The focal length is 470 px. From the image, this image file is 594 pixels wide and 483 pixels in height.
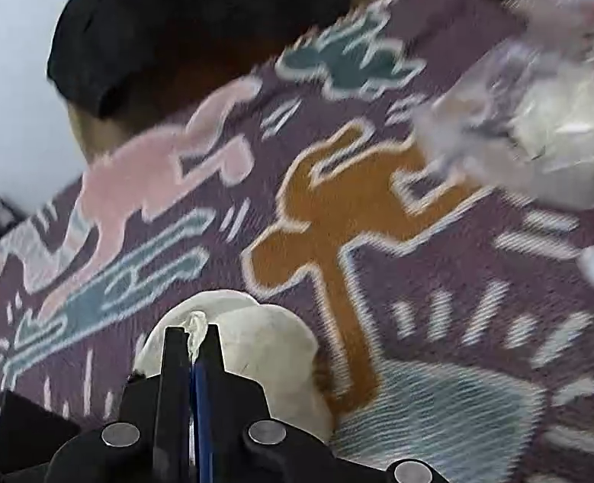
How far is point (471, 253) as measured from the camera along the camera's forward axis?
0.22 metres

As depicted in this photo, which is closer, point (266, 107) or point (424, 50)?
point (424, 50)

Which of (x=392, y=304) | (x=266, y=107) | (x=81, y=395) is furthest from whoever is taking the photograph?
(x=266, y=107)

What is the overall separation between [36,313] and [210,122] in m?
0.23

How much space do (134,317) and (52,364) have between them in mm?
88

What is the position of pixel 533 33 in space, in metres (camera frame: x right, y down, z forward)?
(0.138, -0.109, 0.220)

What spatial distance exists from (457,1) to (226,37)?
338 mm

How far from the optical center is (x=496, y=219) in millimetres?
222

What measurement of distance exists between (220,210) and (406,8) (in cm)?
23.1

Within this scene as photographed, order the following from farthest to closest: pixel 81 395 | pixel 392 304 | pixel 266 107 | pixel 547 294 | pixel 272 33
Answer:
pixel 272 33, pixel 266 107, pixel 81 395, pixel 392 304, pixel 547 294

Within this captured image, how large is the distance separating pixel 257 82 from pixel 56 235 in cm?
25.4

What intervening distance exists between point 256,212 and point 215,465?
24.6 centimetres

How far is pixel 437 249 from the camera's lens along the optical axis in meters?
0.23

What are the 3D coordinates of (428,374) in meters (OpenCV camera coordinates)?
(0.059, 0.057, 0.194)

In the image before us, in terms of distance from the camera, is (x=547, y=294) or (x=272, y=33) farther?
(x=272, y=33)

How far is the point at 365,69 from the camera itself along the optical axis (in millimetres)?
347

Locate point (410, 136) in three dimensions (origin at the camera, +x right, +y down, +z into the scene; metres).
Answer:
(0.073, -0.063, 0.284)

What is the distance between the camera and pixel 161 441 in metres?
0.08

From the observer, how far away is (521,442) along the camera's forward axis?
0.511 ft

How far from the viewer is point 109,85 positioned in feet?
1.74

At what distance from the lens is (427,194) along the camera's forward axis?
0.25 m

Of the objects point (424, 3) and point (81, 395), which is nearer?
point (81, 395)

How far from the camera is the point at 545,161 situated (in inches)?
6.39
